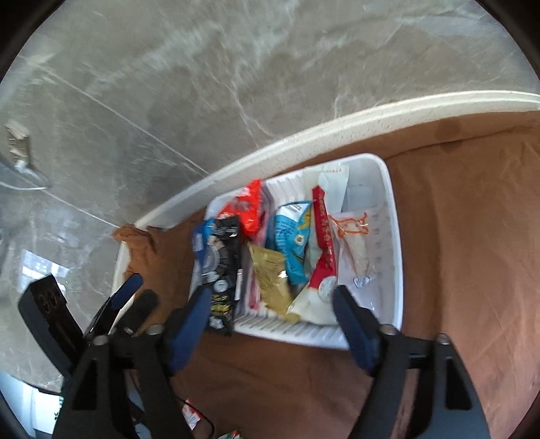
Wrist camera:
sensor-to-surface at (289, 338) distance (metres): 0.18
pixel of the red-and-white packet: (324, 243)
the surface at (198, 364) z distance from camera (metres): 0.27
